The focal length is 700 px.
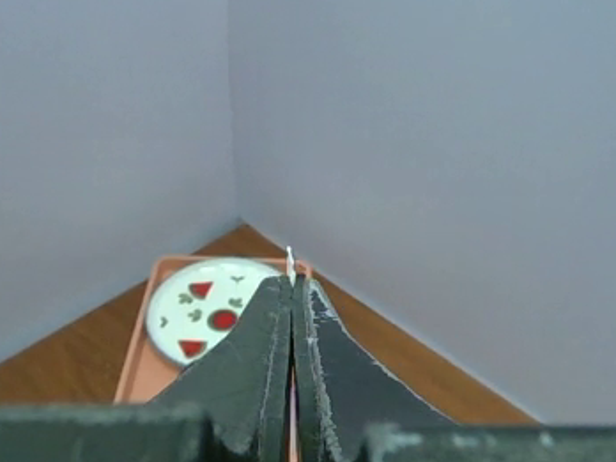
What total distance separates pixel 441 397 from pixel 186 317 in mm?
346

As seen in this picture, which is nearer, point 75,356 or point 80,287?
point 75,356

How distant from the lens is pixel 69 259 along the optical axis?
95.2 cm

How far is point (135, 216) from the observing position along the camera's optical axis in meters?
1.004

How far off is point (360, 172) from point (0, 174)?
437mm

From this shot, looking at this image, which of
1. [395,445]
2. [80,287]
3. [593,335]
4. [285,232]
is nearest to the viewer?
[395,445]

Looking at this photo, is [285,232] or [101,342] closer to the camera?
[101,342]

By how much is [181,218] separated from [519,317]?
0.530 m

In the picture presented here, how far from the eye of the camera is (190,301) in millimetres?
961

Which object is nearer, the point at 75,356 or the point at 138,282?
the point at 75,356

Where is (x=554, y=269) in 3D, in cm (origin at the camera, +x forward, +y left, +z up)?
(73.0, -25.7, -4.0)

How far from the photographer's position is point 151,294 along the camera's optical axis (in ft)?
3.156

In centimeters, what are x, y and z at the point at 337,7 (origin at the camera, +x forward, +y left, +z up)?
(79.4, -3.3, 25.7)

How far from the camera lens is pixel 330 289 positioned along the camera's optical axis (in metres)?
1.026

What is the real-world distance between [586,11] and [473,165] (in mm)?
207

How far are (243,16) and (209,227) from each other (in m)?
0.355

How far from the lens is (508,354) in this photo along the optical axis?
83.5cm

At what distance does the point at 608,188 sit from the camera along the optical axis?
64.6 centimetres

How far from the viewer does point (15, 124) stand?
2.628ft

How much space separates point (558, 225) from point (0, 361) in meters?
0.709

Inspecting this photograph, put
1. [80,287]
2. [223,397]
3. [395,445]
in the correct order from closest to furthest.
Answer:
1. [395,445]
2. [223,397]
3. [80,287]

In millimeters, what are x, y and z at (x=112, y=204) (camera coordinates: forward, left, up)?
(963, 272, 37)

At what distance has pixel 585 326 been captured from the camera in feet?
2.415
